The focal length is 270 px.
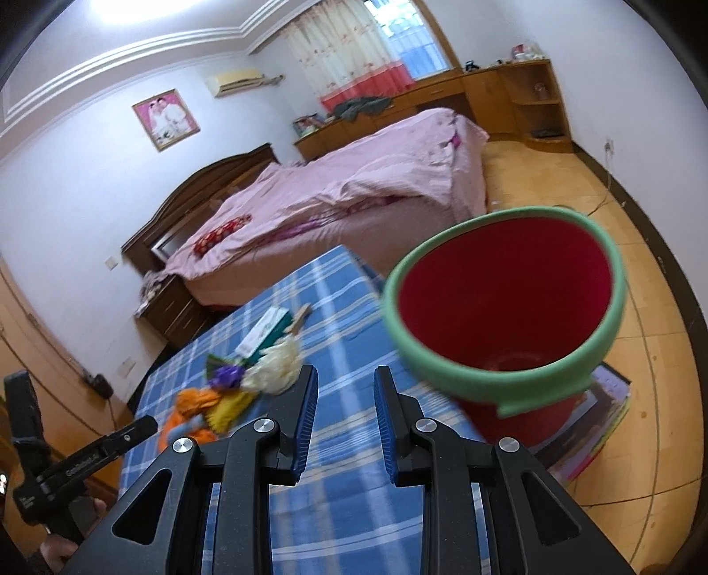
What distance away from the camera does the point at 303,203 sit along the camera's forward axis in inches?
40.31

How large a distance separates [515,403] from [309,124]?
3971 millimetres

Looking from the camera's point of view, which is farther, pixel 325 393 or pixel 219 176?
pixel 219 176

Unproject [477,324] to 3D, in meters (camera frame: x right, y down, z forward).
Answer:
(0.194, 0.033, 0.379)

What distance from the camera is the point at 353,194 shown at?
834 millimetres

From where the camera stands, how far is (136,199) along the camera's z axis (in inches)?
66.56

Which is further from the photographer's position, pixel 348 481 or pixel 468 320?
pixel 468 320

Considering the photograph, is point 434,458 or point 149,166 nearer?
point 434,458

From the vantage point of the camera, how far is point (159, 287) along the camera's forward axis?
163.9 cm

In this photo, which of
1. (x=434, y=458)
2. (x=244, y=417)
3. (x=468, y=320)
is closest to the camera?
(x=434, y=458)

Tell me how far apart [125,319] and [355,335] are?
2.208 m

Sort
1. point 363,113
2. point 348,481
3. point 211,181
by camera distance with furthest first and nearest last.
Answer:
point 363,113, point 211,181, point 348,481

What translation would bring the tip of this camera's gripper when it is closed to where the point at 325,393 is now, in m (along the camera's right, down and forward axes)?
(-0.024, 0.053, 0.129)

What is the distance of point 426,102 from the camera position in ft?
7.438

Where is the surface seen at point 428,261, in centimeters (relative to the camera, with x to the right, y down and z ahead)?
(9.7, -5.0, 32.1)

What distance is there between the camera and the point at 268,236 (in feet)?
3.780

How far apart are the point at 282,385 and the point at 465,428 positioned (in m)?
0.188

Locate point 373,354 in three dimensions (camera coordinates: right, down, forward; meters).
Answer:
(0.025, 0.051, 0.265)

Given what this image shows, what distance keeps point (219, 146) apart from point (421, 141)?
2.371m

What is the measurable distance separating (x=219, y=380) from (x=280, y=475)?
27.0 cm

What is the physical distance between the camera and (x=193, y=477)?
2.20 inches

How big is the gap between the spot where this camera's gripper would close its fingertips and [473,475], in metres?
0.076

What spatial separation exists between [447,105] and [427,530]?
3.203 meters

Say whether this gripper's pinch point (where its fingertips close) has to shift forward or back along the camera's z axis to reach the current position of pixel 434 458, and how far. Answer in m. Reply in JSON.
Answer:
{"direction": "back", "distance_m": 0.066}

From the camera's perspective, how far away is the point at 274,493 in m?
0.193

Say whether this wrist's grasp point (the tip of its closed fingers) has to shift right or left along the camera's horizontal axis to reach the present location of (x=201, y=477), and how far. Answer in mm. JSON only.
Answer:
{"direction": "left", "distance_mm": 46}

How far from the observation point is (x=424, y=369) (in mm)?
199
